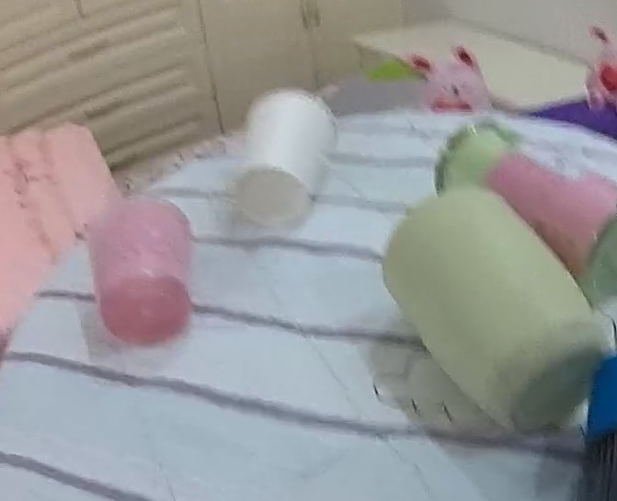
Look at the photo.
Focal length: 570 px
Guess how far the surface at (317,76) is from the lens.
Depth: 211.5 centimeters.
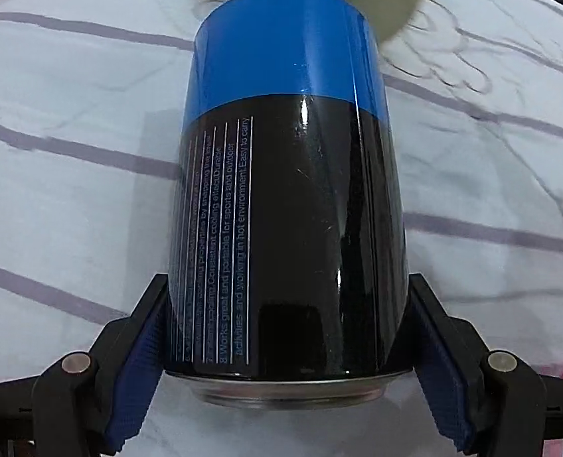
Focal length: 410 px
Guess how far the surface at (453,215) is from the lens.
Depth: 16.0 centimeters.
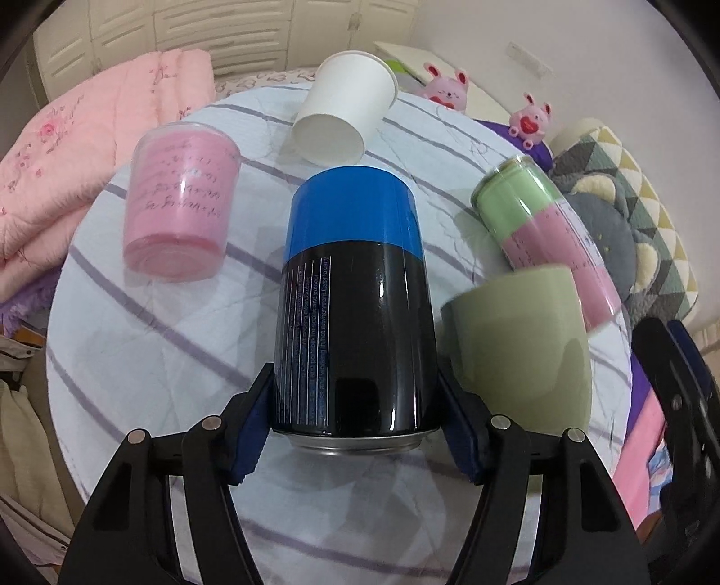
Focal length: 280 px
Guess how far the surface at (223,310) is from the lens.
Depth: 13.4 centimeters.
